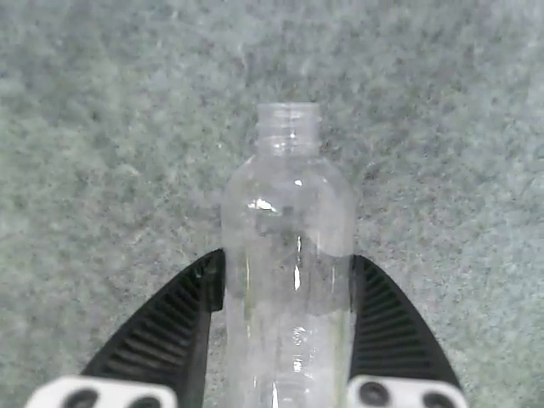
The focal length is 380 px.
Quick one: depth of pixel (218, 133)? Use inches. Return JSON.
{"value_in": 5.1}
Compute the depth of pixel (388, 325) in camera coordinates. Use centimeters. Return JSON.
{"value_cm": 9.9}
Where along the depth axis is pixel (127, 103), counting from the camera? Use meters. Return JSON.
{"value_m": 0.124}
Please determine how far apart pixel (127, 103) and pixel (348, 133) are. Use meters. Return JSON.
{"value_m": 0.074}
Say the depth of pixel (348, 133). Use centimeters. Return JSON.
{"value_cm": 13.6}
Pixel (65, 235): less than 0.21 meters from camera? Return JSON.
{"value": true}
